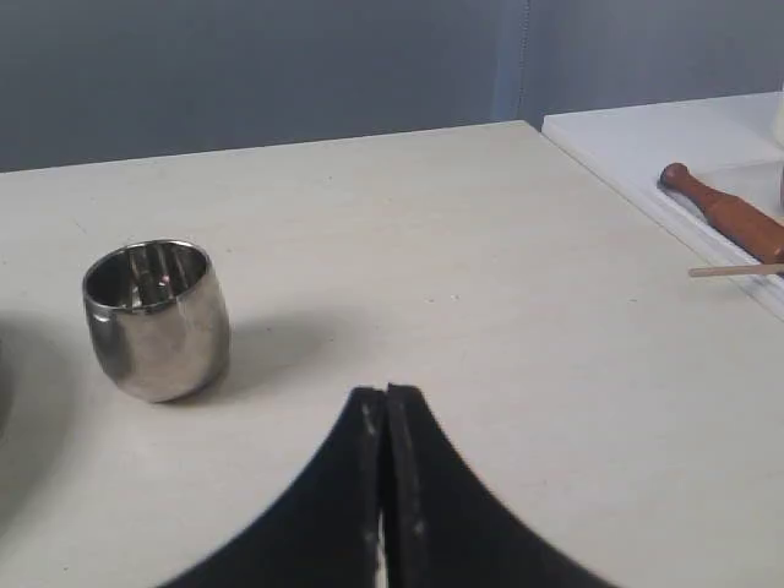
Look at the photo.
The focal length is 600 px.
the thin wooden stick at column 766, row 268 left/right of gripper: right
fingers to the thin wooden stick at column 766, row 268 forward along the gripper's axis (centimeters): 30
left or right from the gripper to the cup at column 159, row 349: left
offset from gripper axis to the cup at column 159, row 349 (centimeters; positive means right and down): (-12, 8)
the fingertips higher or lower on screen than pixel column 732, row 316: lower
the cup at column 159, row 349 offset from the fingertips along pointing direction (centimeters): 19
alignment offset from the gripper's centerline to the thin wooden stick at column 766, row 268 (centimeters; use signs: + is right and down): (27, 8)
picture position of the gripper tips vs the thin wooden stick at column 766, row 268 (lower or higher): lower
